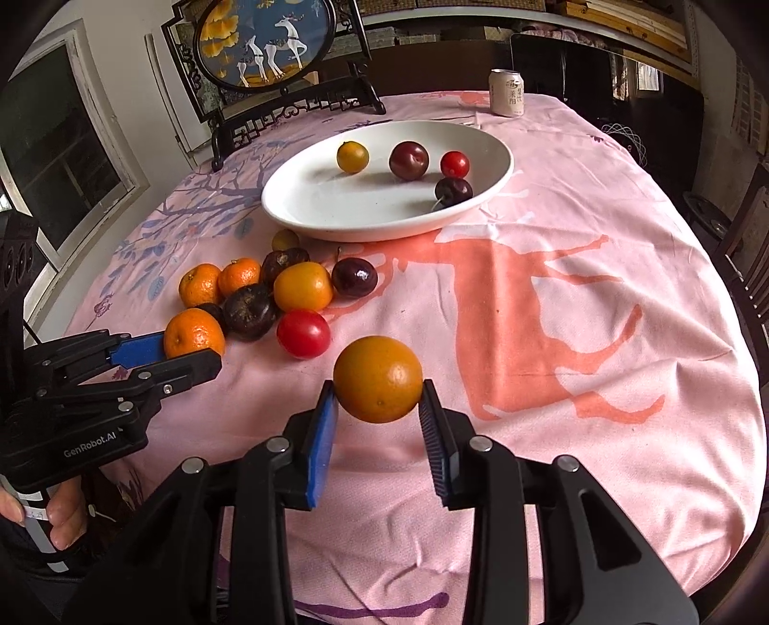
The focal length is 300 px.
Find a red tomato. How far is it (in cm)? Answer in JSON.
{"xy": [303, 331], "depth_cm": 16.2}
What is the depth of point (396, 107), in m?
0.52
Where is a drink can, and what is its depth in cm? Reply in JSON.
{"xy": [505, 85], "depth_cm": 36.0}
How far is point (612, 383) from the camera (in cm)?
11.7
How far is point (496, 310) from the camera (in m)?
0.17
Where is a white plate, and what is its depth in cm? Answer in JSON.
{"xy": [324, 203], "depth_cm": 28.0}
